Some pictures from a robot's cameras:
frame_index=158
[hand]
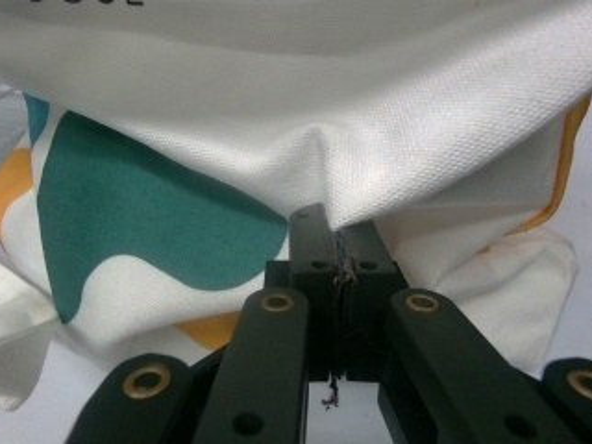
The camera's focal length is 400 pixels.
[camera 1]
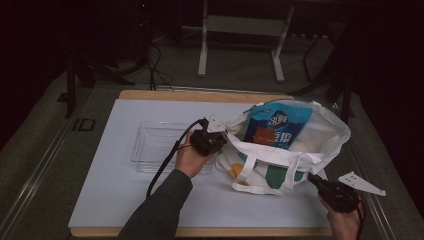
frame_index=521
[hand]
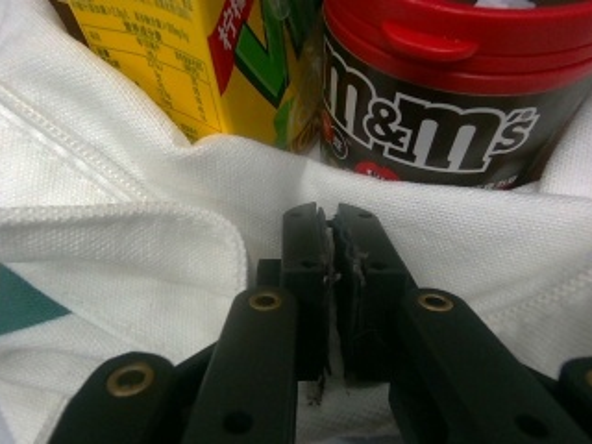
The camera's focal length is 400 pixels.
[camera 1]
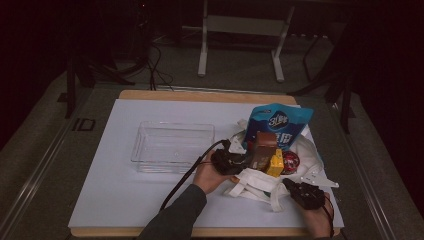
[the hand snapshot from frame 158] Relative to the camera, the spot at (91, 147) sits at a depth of 6.6 inches.
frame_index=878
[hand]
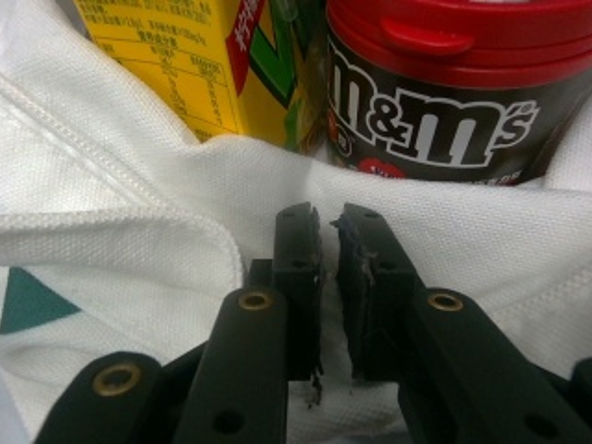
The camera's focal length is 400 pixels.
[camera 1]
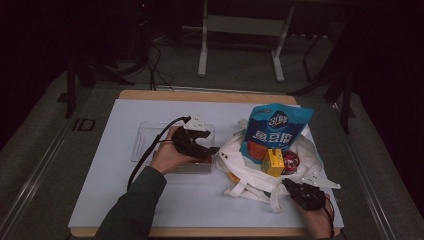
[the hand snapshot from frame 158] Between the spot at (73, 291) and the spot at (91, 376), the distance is 2.1 inches.
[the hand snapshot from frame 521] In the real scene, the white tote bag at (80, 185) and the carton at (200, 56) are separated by 1.6 inches, point to point.
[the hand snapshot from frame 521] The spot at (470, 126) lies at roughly 3.4 inches from the camera.
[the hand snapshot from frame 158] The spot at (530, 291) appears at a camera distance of 7.8 inches.
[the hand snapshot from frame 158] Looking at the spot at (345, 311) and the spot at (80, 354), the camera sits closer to the spot at (345, 311).
